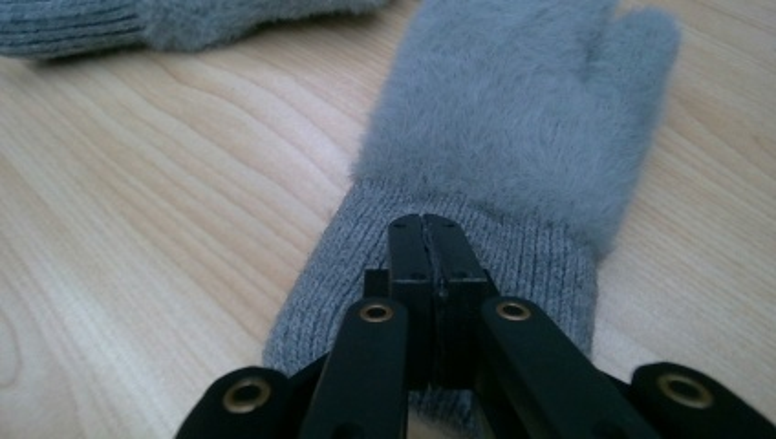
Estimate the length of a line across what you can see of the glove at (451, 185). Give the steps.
Actual size ≈ 9.1 cm
Edge pixels: (360, 158), (614, 233)
Apparent size = √((614 − 360)² + (233 − 158)²) = 265 px
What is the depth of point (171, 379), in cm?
12.2
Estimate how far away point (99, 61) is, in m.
0.179
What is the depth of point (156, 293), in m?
0.134
